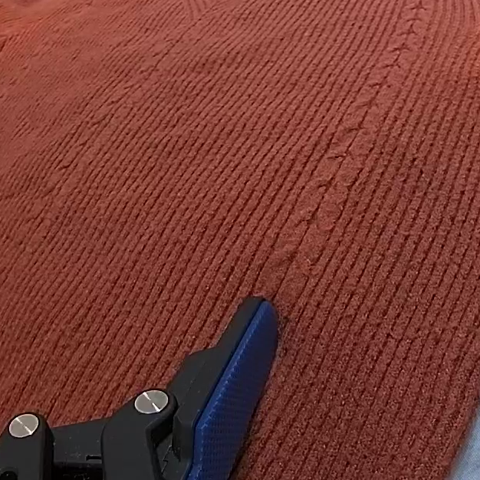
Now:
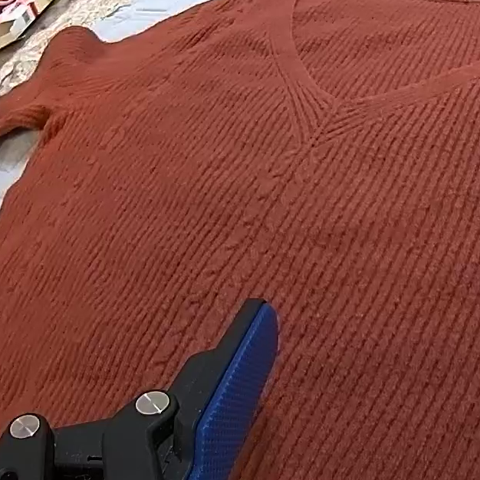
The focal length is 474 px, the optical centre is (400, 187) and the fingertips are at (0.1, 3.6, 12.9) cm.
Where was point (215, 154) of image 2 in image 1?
[123, 38]
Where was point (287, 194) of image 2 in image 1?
[175, 49]
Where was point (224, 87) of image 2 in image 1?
out of view
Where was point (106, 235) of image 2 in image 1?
[33, 105]
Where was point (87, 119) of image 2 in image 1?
[22, 40]
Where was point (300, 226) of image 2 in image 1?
[183, 63]
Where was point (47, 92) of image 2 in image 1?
out of view
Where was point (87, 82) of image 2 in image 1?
[23, 17]
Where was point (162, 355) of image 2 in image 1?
[65, 161]
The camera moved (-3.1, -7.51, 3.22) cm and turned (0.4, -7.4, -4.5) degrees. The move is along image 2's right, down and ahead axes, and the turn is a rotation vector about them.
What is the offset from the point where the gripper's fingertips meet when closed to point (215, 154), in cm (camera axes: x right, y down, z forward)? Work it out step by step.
In image 1: (123, 38)
Lens distortion: too large to triangulate
Estimated depth ≈ 20.2 cm
Right of the camera ≈ -8.4 cm
Down from the camera ≈ -1.5 cm
Offset = (right, down, depth) - fingertips = (-8.4, -1.5, 20.2) - (0.1, 3.6, 12.9) = (-8.5, -5.1, 7.3) cm
Would closing now pinch that exact spot? no
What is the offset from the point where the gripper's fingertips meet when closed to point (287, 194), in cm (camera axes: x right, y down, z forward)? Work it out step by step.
In image 1: (175, 49)
Lens distortion: too large to triangulate
Estimated depth ≈ 18.2 cm
Right of the camera = (x - centre x) · depth / focal length = (287 - 400) · 18.2 / 474 = -4.3 cm
Down from the camera = (y - centre y) · depth / focal length = (194 - 187) · 18.2 / 474 = 0.3 cm
Offset = (right, down, depth) - fingertips = (-4.3, 0.3, 18.2) - (0.1, 3.6, 12.9) = (-4.4, -3.3, 5.3) cm
Would closing now pinch that exact spot? no
